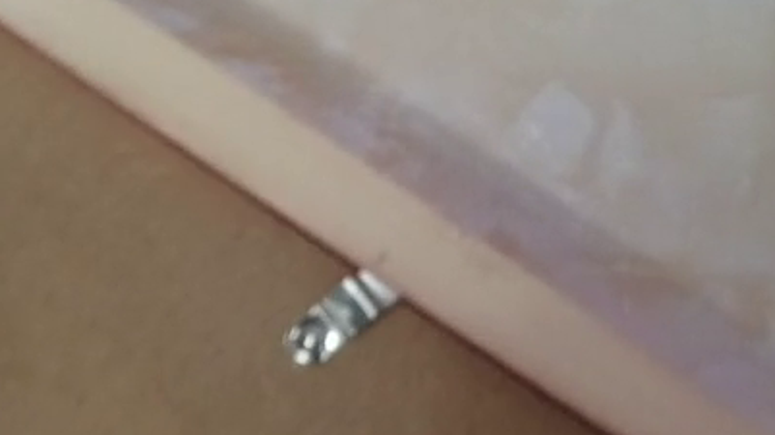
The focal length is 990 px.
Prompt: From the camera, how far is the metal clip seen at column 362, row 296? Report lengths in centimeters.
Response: 15.7 centimeters

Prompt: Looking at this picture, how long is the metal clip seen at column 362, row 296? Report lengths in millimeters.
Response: 19 millimeters

